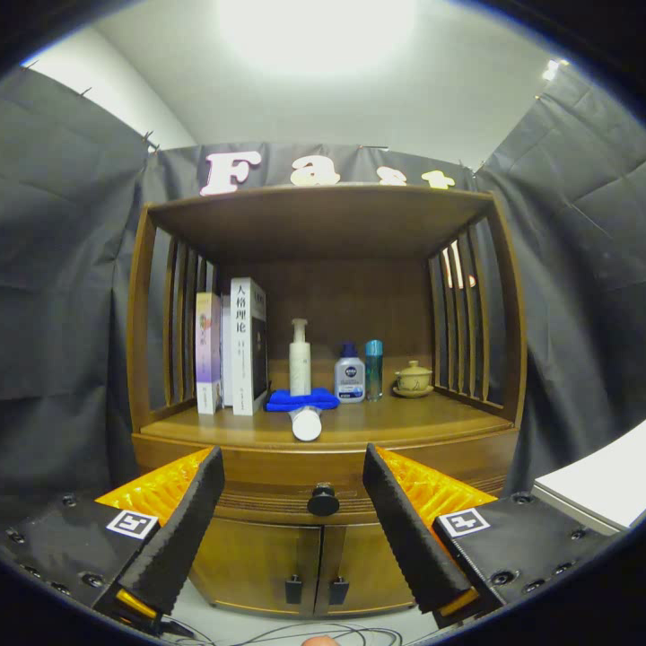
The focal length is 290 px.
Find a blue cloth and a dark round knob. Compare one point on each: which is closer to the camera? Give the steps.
Blue cloth: at (281, 402), depth ≈ 50.2 cm
Dark round knob: at (321, 503), depth ≈ 28.3 cm
Depths: 28.3 < 50.2
Answer: dark round knob
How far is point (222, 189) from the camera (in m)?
1.158
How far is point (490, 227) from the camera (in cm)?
36.5
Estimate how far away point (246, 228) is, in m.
0.481
